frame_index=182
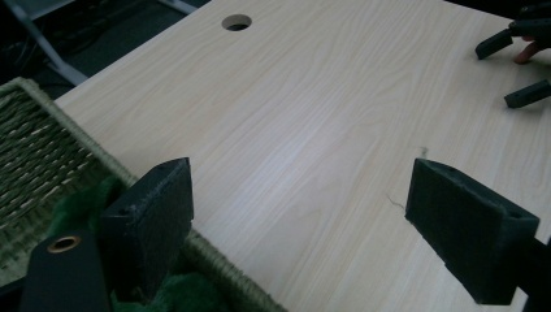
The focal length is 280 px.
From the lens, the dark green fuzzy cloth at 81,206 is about 24 centimetres away.
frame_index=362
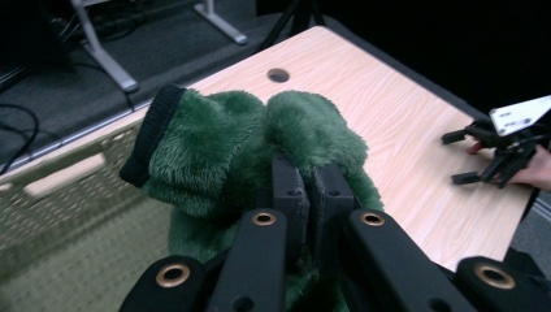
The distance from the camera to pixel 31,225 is 35 centimetres.
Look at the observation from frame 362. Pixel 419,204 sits 47 centimetres from the camera.
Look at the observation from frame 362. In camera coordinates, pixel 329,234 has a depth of 8 centimetres.
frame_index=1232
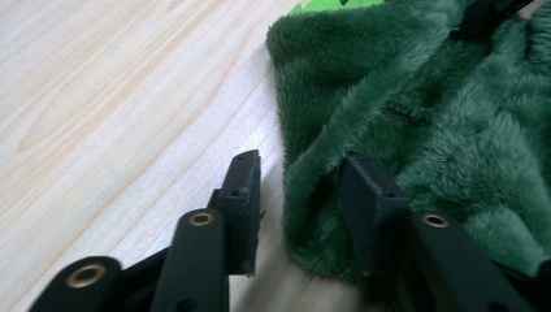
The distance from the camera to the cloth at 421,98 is 10 centimetres.
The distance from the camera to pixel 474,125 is 9 centimetres.
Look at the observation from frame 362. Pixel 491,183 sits 52 centimetres from the camera.
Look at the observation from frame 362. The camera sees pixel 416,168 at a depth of 52 centimetres.
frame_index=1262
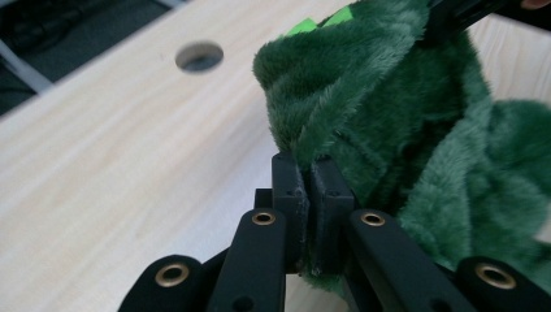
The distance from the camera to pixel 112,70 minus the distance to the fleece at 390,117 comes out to 14 centimetres.
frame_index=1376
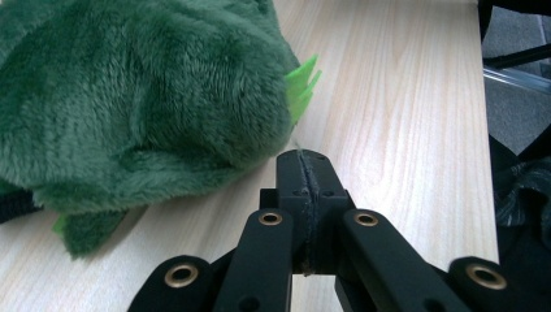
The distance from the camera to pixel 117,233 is 13 centimetres.
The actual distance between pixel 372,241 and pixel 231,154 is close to 7 centimetres.
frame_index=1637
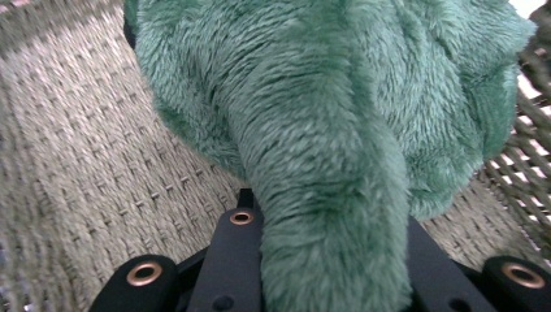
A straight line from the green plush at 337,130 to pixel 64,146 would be 20 centimetres long.
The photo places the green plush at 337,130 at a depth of 7 centimetres.
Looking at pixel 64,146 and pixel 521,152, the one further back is pixel 64,146.
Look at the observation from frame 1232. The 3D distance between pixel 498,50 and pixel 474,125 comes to 5 centimetres.
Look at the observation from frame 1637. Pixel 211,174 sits 19 centimetres from the camera.
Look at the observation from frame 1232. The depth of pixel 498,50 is 12 centimetres.
